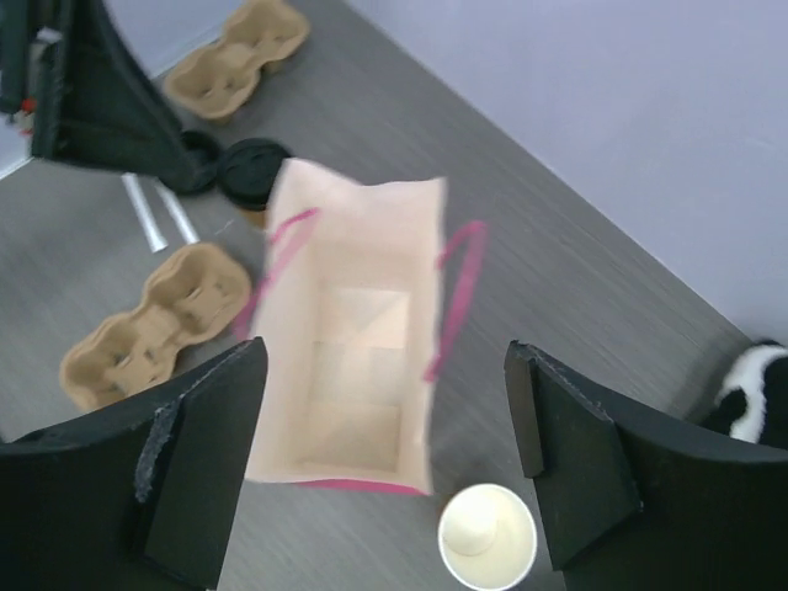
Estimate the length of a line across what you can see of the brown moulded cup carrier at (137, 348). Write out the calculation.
Physical size ≈ 21.2 cm
Edges: (78, 404), (232, 260)
Apparent size = √((232 − 78)² + (404 − 260)²) = 211 px
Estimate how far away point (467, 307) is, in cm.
59.2
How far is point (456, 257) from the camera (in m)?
0.61
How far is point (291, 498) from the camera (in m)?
0.51
